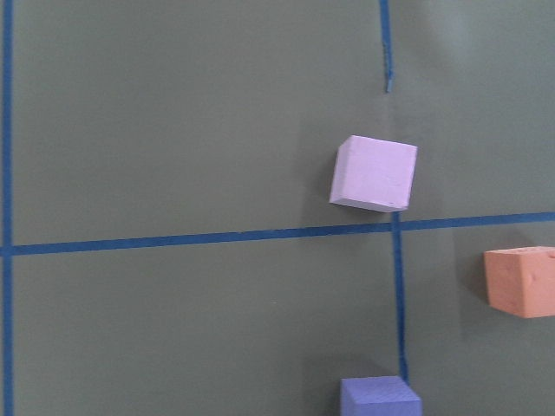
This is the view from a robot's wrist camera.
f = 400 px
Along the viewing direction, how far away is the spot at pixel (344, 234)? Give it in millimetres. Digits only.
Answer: 426
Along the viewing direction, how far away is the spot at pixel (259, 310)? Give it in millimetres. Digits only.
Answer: 416
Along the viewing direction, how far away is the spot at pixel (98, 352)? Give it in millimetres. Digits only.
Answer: 408
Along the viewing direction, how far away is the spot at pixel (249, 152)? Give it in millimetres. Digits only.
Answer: 425
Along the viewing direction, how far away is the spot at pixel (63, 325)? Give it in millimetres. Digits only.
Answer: 409
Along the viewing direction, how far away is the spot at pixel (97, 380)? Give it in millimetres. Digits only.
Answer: 407
